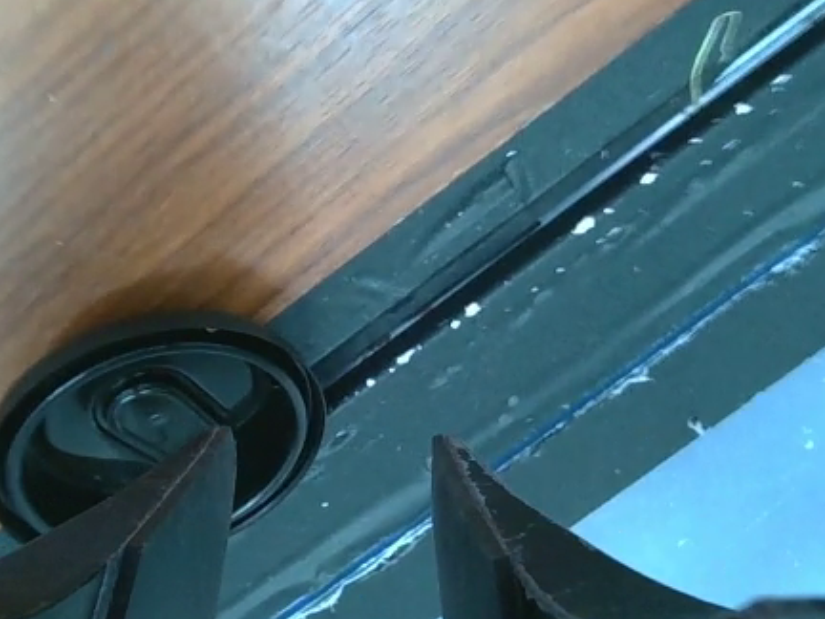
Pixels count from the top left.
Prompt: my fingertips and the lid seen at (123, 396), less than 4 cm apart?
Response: no

